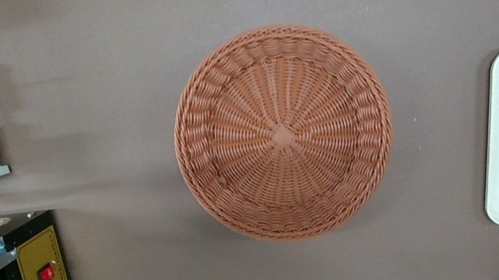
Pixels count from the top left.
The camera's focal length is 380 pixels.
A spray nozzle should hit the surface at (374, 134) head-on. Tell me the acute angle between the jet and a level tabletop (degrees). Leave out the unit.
33
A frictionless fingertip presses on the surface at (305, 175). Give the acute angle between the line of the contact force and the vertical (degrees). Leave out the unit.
2
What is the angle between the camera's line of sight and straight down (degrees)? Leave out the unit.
8
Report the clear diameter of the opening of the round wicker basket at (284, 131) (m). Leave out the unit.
0.27
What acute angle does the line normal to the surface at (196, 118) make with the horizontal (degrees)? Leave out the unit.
36
